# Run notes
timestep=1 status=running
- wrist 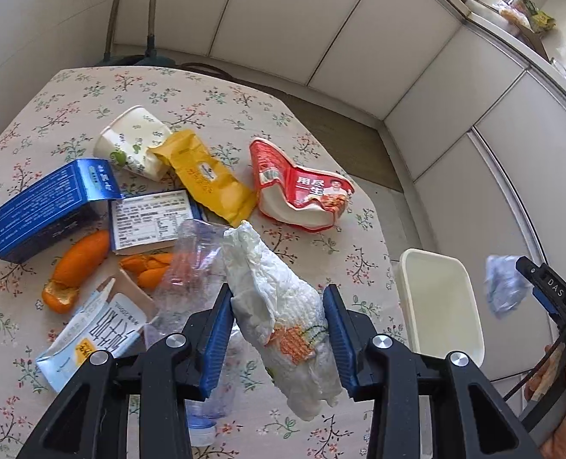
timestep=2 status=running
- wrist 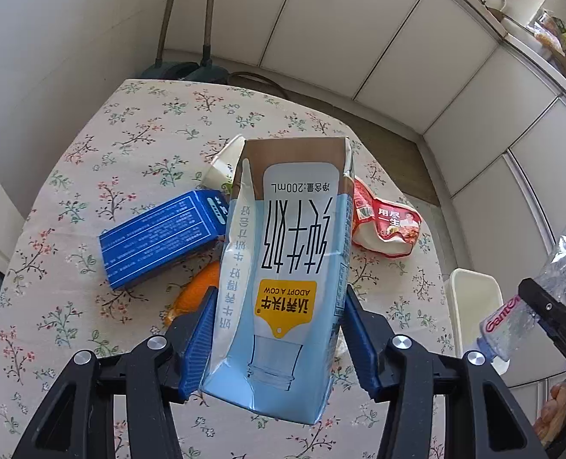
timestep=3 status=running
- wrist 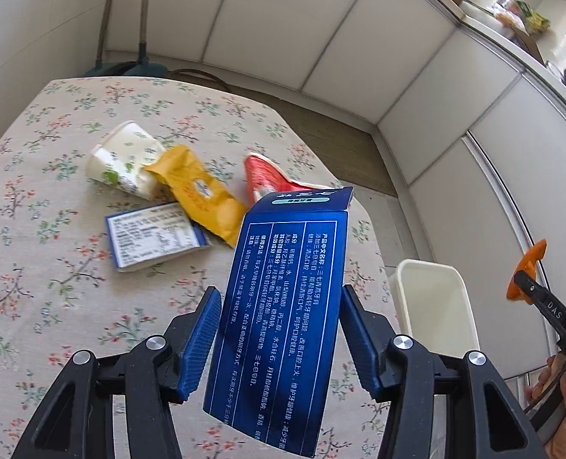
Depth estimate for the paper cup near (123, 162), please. Roughly 0.240 m.
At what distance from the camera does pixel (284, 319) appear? Roughly 0.104 m.
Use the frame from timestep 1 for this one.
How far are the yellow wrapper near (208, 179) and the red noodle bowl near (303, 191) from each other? Roughly 0.112 m.
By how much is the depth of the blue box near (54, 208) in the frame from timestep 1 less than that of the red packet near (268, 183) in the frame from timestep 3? 0.117 m.
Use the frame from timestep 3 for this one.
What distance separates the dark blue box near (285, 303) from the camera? Roughly 0.107 m.
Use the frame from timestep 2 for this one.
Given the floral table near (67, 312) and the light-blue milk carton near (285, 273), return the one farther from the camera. The floral table.
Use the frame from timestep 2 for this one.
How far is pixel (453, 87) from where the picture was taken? Roughly 0.840 m.
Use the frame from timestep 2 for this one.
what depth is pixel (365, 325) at Roughly 0.087 m.
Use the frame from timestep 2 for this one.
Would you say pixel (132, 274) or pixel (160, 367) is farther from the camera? Pixel (132, 274).
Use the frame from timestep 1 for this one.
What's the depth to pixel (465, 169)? Roughly 0.683 m.
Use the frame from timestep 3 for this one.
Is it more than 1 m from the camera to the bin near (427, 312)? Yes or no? No.
